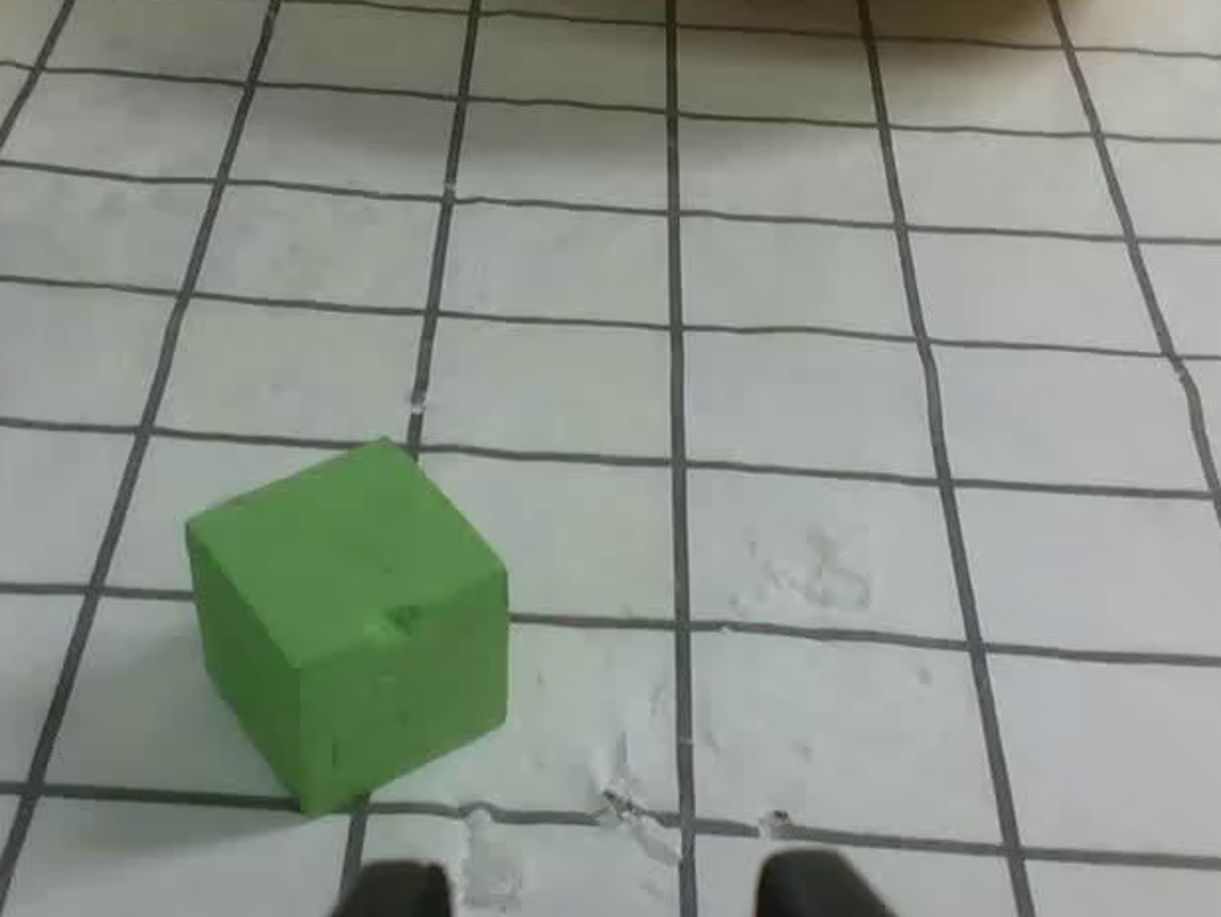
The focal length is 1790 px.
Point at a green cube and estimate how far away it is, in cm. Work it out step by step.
Pixel: (350, 623)
Endpoints: (286, 479), (428, 764)
Apparent size = sqrt((428 - 286)^2 + (764 - 479)^2) = 318 px
Actual size: about 4.7 cm
Distance = focal length * actual size / apparent size = 1790 * 4.7 / 318 = 26.5 cm
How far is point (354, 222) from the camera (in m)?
0.37
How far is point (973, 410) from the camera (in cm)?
33.7
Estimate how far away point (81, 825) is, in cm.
26.0
